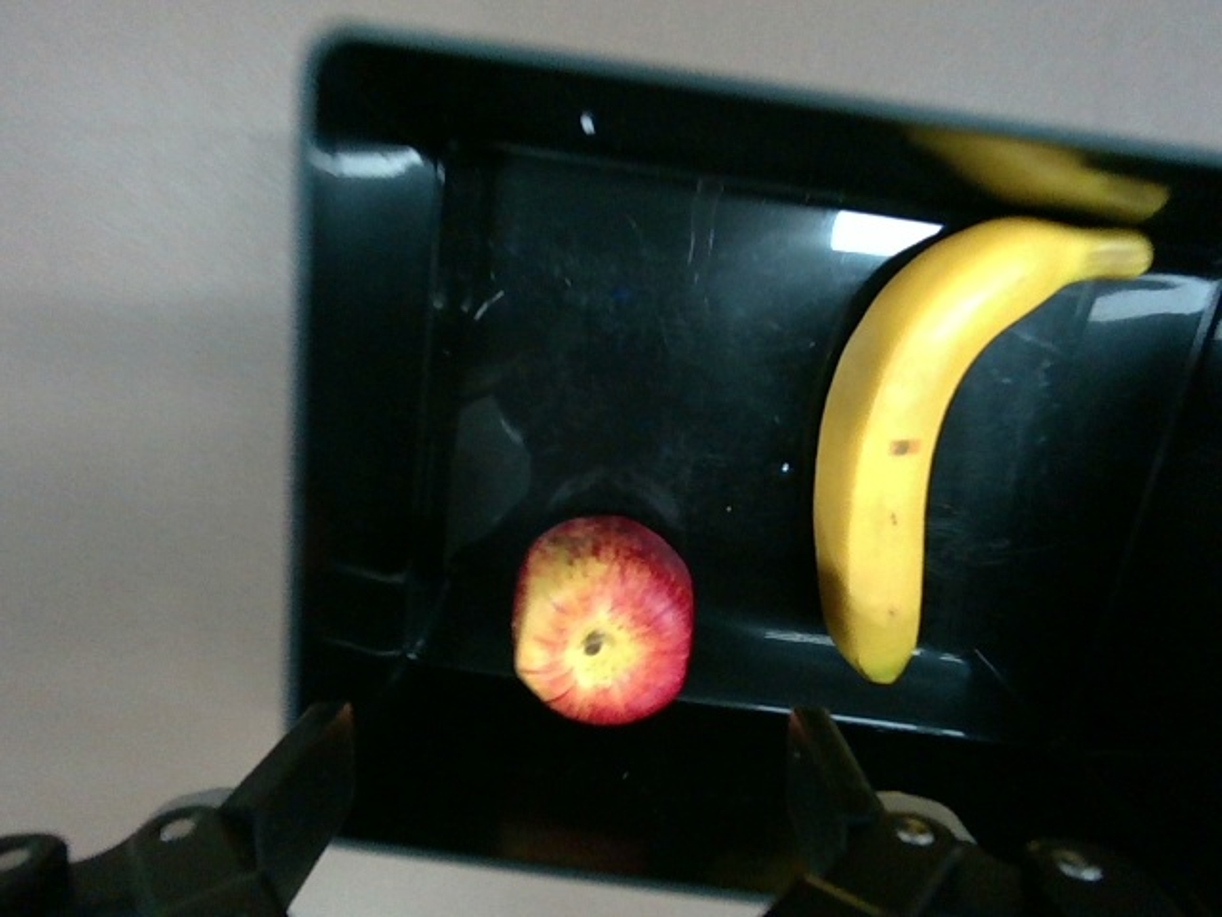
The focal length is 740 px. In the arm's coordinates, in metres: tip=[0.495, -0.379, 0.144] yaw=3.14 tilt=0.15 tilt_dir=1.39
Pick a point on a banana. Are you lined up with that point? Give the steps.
Banana: pixel (990, 272)
Going straight down, the gripper lands at: (592, 593)
Error right in the picture ≈ 0.135 m
Error up in the picture ≈ 0.101 m
Picture right, in the arm's axes = (cos(yaw), sin(yaw)) = (cos(3.14), sin(3.14)) = (-1.000, 0.002)
Picture up, in the arm's axes = (-sin(yaw), cos(yaw)) = (-0.002, -1.000)
Move = error right × picture right + error up × picture up = 0.135 × (-1.000, 0.002) + 0.101 × (-0.002, -1.000) = (-0.135, -0.101) m
New position = tip + move = (0.495, -0.379) + (-0.135, -0.101) = (0.360, -0.480) m
Distance to move = √((-0.135)² + (-0.101)²) = 0.169 m
Lined up (within 0.02 m)? 0.169 ≥ 0.02, so no
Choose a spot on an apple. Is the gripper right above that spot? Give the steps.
Apple: pixel (604, 610)
Going straight down, the gripper lands at: (592, 593)
Error right in the picture ≈ 0.004 m
Error up in the picture ≈ -0.007 m
Picture right, in the arm's axes = (cos(yaw), sin(yaw)) = (cos(3.14), sin(3.14)) = (-1.000, 0.002)
Picture up, in the arm's axes = (-sin(yaw), cos(yaw)) = (-0.002, -1.000)
Move = error right × picture right + error up × picture up = 0.004 × (-1.000, 0.002) + (-0.007) × (-0.002, -1.000) = (-0.004, 0.007) m
New position = tip + move = (0.495, -0.379) + (-0.004, 0.007) = (0.491, -0.372) m
Distance to move = √((-0.004)² + 0.007²) = 0.008 m
Lined up (within 0.02 m)? 0.008 < 0.02, so yes
